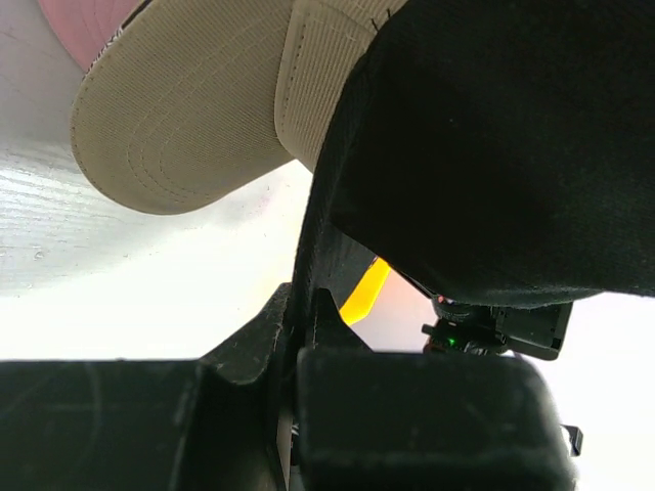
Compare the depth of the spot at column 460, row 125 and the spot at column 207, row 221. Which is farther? spot at column 207, row 221
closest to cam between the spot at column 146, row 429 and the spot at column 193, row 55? spot at column 146, row 429
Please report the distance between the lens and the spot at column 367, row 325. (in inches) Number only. 38.8
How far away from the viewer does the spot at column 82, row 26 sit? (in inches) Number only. 6.2
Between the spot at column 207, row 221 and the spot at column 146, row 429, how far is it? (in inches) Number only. 11.1
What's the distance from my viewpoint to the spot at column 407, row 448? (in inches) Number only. 1.2
